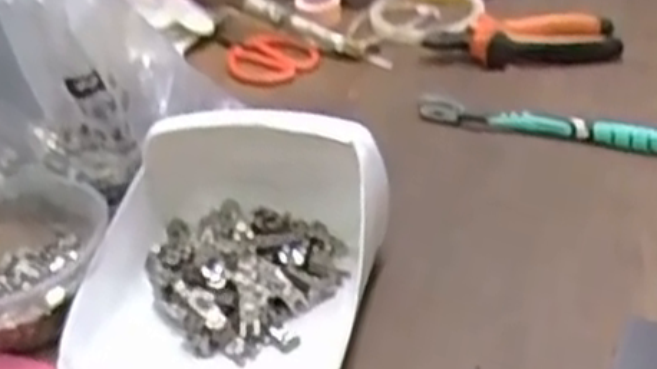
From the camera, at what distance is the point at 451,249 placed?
631 mm

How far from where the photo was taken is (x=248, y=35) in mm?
868

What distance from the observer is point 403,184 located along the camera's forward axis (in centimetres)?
69.7

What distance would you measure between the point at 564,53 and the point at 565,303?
0.29m

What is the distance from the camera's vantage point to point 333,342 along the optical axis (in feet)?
1.80

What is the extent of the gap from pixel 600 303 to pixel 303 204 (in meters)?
0.18

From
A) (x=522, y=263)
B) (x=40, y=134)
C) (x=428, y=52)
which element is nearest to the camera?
(x=522, y=263)

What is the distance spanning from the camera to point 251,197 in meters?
0.65

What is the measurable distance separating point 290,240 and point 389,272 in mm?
62

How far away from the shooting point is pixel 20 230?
2.283 ft

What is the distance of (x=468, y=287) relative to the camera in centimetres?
60.1

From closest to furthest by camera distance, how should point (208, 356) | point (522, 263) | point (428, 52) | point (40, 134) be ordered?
point (208, 356) → point (522, 263) → point (40, 134) → point (428, 52)

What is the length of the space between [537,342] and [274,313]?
14.2 centimetres

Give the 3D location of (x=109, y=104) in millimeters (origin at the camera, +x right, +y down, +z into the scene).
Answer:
(-131, -48, 633)

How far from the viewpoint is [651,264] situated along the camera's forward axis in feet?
1.98

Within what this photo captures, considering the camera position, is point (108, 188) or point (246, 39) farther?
point (246, 39)

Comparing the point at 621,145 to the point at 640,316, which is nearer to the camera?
the point at 640,316

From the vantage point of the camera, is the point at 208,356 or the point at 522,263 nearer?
the point at 208,356

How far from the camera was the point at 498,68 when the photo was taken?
0.81m

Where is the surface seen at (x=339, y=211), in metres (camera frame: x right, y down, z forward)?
(0.006, 0.016, 0.626)

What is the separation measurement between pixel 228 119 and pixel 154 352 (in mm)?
137

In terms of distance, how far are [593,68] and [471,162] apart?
15.9 cm

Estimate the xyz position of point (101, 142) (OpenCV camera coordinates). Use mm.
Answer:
(-142, -26, 658)
